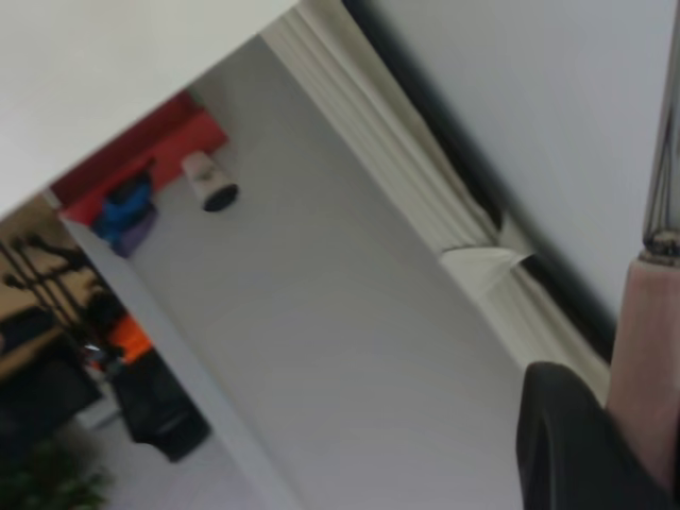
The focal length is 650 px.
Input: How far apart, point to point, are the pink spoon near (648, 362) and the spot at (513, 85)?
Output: 814 millimeters
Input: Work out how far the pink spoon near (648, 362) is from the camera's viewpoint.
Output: 108 millimeters
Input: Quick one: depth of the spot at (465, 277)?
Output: 1375 millimeters
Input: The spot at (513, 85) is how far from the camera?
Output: 863 millimeters
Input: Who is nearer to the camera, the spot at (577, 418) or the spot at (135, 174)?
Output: the spot at (577, 418)
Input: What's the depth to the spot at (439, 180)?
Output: 1231 millimeters
